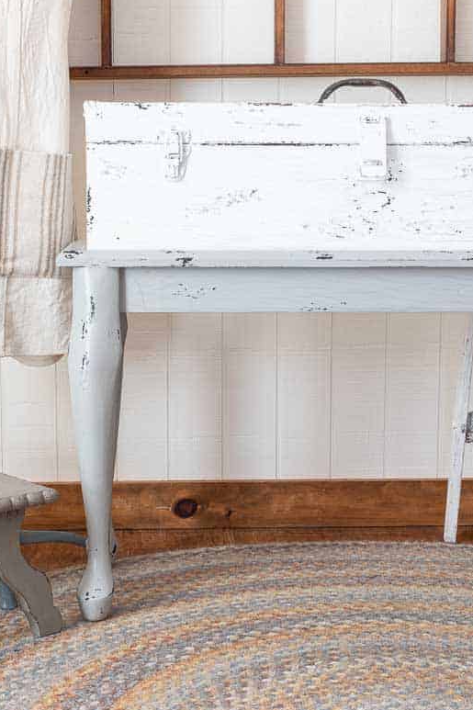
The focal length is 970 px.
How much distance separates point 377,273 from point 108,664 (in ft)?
2.07

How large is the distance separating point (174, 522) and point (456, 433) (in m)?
0.58

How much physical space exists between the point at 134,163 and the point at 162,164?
4cm

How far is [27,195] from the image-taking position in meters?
1.44

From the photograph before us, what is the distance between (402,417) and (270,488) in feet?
0.99

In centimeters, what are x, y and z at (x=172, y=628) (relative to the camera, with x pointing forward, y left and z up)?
(137, 9, -39)

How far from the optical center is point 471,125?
1360 mm

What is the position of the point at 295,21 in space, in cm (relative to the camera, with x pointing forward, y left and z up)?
(185, -11, 64)

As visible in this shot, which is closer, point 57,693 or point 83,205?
point 57,693

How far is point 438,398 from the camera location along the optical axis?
195 cm

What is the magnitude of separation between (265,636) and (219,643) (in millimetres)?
69

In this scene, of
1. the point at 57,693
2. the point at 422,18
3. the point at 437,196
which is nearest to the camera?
the point at 57,693

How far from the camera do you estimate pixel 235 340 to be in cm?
191

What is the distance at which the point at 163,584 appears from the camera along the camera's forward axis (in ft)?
5.14

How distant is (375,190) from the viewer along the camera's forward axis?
4.46 feet

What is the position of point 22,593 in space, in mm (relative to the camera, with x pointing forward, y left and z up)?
(1308, 292, -325)

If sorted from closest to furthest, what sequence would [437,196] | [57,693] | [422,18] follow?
[57,693], [437,196], [422,18]

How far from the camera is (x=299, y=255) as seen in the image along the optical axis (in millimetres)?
1316

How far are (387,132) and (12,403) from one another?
95cm

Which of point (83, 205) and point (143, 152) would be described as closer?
point (143, 152)

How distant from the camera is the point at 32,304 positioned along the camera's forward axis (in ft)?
4.79

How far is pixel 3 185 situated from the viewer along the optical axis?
1.42 metres
